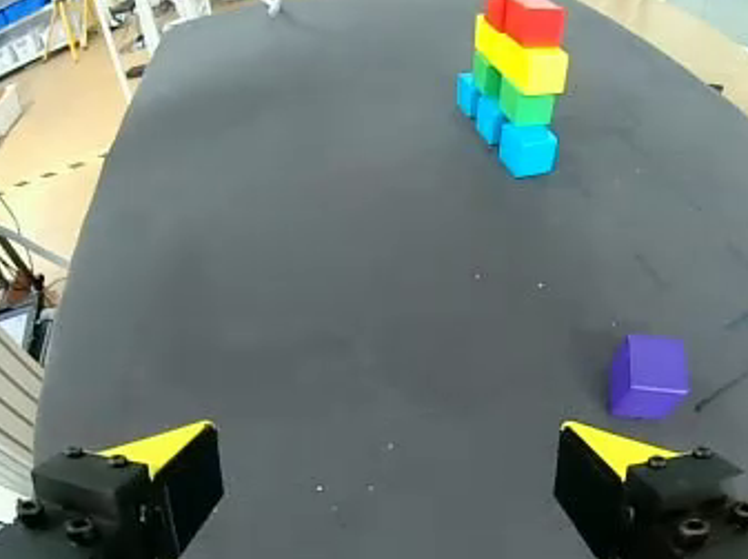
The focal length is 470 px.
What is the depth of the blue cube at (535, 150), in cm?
33.6
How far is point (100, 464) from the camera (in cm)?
6.7
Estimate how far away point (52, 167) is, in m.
1.73
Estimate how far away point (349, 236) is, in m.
0.29
